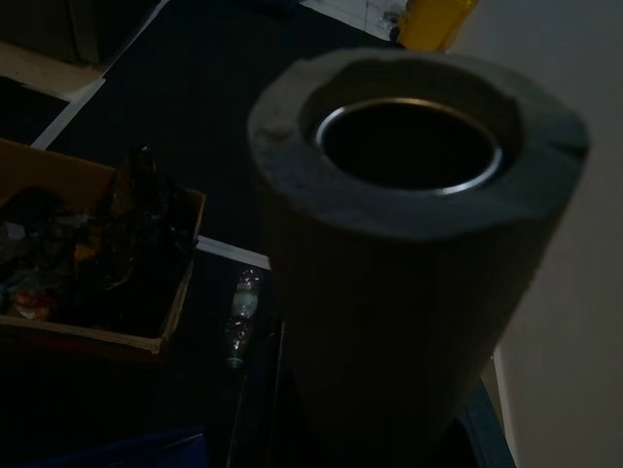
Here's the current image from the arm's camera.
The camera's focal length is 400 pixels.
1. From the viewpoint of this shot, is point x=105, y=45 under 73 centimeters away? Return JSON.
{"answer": false}
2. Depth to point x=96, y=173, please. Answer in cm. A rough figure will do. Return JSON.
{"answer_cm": 73}
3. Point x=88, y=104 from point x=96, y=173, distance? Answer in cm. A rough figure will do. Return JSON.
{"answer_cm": 40}
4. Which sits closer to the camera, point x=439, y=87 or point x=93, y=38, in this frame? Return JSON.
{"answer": "point x=439, y=87"}
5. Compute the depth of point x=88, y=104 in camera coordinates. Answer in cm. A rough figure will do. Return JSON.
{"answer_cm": 102}
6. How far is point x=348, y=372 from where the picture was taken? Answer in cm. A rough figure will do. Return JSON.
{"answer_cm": 6}
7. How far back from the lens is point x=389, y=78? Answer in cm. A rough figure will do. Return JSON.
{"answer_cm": 6}
